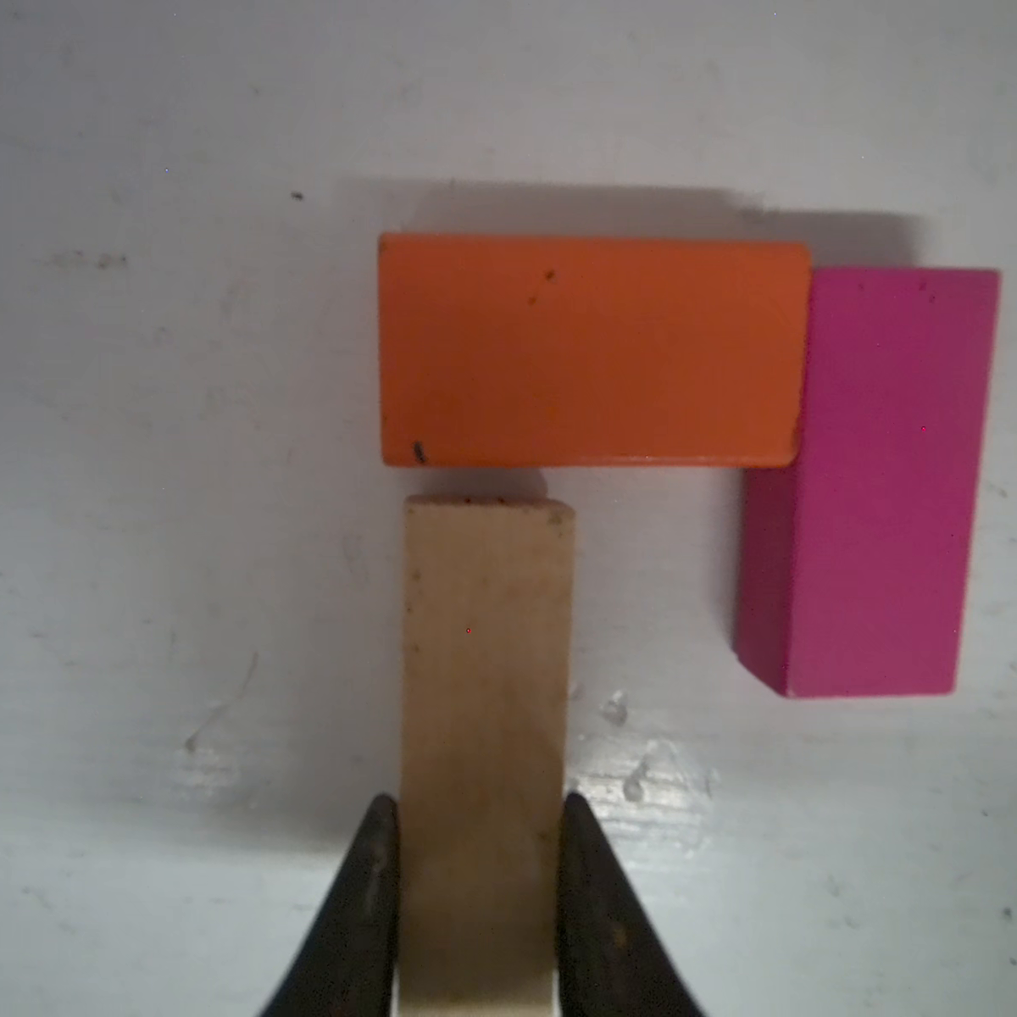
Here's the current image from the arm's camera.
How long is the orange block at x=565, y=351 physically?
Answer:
2.3 inches
